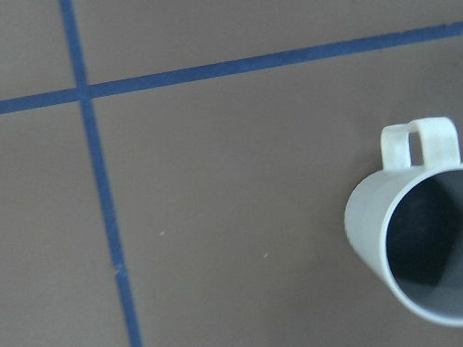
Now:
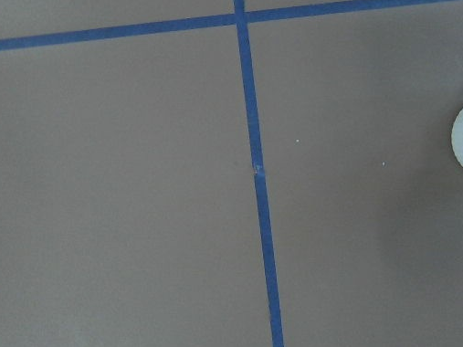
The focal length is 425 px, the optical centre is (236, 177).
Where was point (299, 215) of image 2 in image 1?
[169, 319]
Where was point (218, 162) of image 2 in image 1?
[71, 264]
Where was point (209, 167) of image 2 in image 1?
[61, 269]
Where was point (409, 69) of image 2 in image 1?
[289, 143]
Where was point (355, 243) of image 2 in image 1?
out of view
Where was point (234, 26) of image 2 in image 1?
[76, 104]
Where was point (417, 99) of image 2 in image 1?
[301, 177]
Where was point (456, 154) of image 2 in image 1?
[350, 242]
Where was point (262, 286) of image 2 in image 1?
out of view
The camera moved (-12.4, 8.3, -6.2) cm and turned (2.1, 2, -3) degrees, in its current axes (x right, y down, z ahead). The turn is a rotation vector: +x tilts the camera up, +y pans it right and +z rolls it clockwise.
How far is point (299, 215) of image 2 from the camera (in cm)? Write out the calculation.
Match in image 1: (169, 319)
Lens distortion: small
Corrected for the turn = (169, 319) rotated by (-2.1, -2, 3) degrees = (145, 333)
Disparity in x = 145 - 299 = -154 px
Pixels from centre = 145 - 236 = -91 px
Depth = (focal length · move right - pixels from centre · move ahead) / disparity = (425 · (-12.4) - (-91) · (-6.2)) / (-154) = (-5270 - 564.2) / (-154) = -5834.2 / (-154) = 37.9 cm
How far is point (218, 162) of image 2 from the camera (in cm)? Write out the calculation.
Match in image 1: (71, 264)
Lens distortion: small
Corrected for the turn = (71, 264) rotated by (-2.1, -2, 3) degrees = (47, 272)
Disparity in x = 47 - 218 = -171 px
Pixels from centre = 47 - 236 = -189 px
Depth = (focal length · move right - pixels from centre · move ahead) / disparity = (425 · (-12.4) - (-189) · (-6.2)) / (-171) = (-5270 - 1171.8) / (-171) = -6441.8 / (-171) = 37.7 cm
